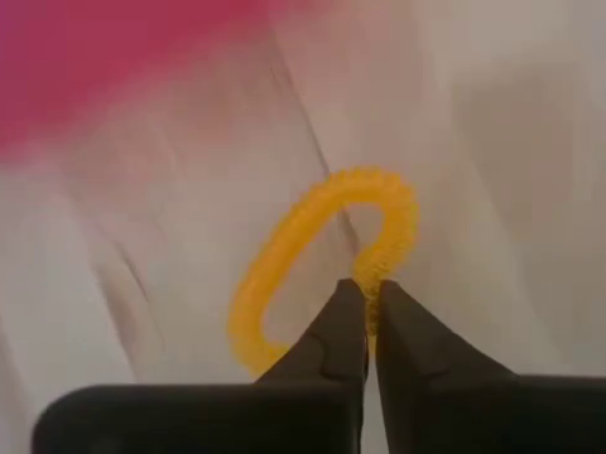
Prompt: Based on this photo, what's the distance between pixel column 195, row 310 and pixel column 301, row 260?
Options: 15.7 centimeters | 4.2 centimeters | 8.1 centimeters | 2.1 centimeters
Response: 4.2 centimeters

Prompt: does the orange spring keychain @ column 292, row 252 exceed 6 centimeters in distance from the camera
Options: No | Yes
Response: Yes

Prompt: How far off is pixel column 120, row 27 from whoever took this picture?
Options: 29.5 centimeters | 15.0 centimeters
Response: 15.0 centimeters

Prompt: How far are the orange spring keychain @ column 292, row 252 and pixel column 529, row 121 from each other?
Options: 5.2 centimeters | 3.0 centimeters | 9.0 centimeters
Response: 9.0 centimeters

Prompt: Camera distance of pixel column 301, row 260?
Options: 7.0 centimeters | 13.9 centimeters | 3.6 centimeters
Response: 13.9 centimeters

